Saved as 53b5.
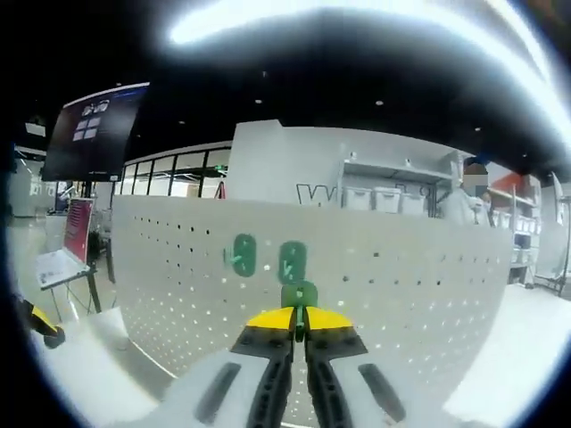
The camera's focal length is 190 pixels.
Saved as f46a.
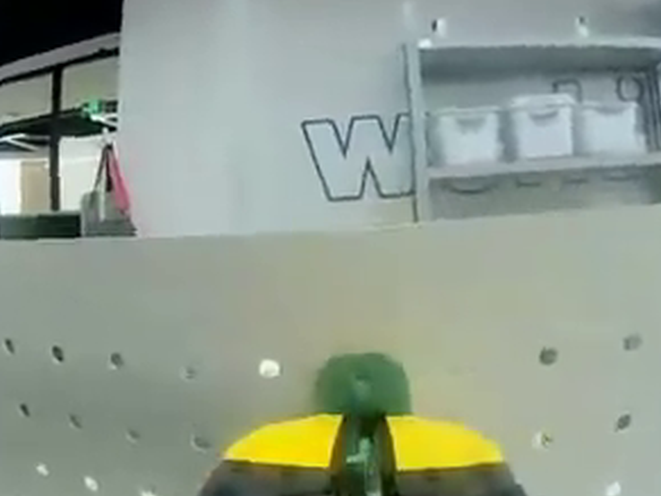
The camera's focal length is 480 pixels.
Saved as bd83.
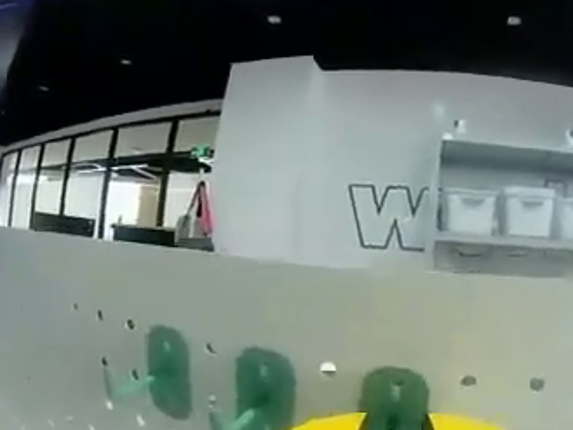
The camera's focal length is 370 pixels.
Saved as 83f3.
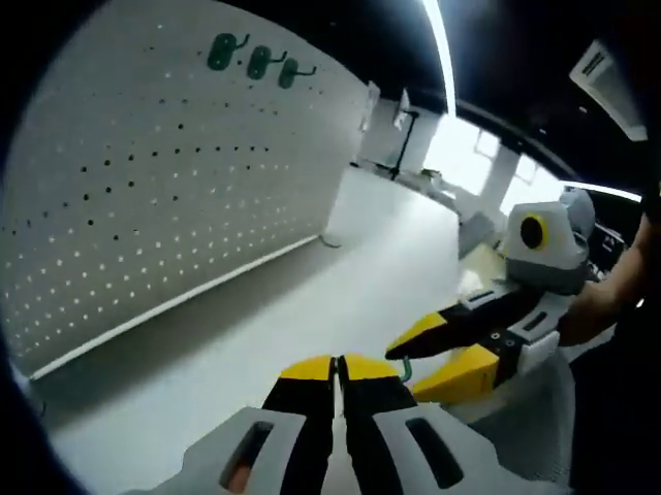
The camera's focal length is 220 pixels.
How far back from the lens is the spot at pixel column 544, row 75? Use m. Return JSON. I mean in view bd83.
{"answer_m": 2.20}
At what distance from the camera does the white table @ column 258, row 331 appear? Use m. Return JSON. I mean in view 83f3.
{"answer_m": 0.27}
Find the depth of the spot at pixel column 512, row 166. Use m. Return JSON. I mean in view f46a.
{"answer_m": 1.90}
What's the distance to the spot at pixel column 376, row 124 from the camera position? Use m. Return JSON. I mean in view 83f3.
{"answer_m": 4.47}
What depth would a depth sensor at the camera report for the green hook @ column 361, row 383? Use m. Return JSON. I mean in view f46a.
{"answer_m": 0.12}
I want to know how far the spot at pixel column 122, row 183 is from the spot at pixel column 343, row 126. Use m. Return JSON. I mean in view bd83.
{"answer_m": 2.96}
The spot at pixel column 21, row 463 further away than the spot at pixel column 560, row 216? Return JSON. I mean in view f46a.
{"answer": true}
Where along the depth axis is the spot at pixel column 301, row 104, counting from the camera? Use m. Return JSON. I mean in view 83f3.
{"answer_m": 0.26}
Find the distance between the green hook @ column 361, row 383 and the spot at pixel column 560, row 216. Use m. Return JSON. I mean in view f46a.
{"answer_m": 0.07}
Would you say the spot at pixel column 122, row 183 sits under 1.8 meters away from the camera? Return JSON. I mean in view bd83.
{"answer": false}
